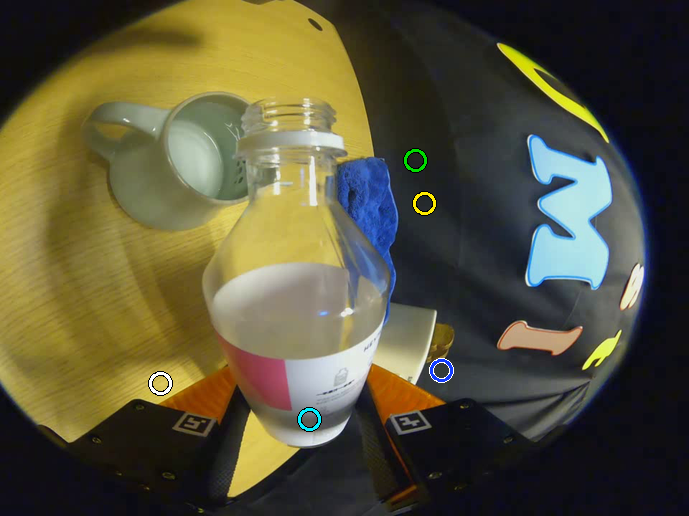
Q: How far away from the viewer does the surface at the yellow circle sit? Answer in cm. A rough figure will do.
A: 44 cm.
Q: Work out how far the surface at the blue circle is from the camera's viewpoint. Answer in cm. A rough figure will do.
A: 56 cm.
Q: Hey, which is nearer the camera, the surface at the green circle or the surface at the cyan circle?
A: The surface at the cyan circle.
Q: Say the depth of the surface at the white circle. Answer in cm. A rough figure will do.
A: 11 cm.
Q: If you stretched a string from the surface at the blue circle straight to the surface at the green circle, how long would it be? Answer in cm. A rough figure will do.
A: 62 cm.
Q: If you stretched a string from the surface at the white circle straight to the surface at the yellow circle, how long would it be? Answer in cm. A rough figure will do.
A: 51 cm.
